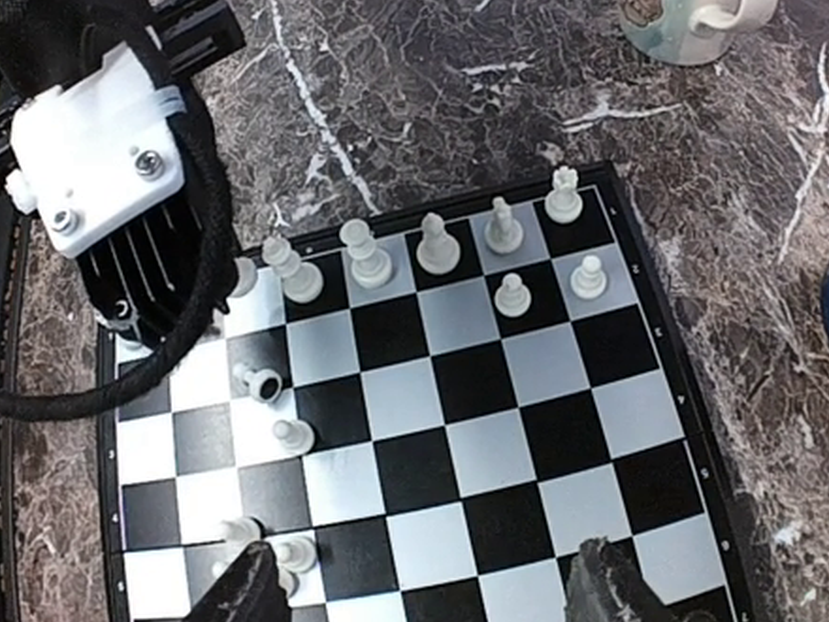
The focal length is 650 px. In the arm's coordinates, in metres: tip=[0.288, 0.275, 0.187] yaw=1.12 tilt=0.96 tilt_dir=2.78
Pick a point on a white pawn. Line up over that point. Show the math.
White pawn: pixel (439, 245)
Going straight down, the gripper lands at: (480, 573)
Offset right in the image ≈ -0.013 m
Offset up in the image ≈ 0.141 m
Image right, in the arm's axes = (cos(yaw), sin(yaw)) = (cos(1.12), sin(1.12)) = (0.436, 0.900)
Image up, in the arm's axes = (-sin(yaw), cos(yaw)) = (-0.900, 0.436)
Move = offset right · image right + offset up · image up = -0.013 · (0.436, 0.900) + 0.141 · (-0.900, 0.436) = (-0.133, 0.050) m
New position = tip + move = (0.288, 0.275) + (-0.133, 0.050) = (0.155, 0.325) m
Length of the move = √((-0.133)² + 0.050²) = 0.142 m
Lined up before the move (within 0.02 m)? 0.142 ≥ 0.02, so no
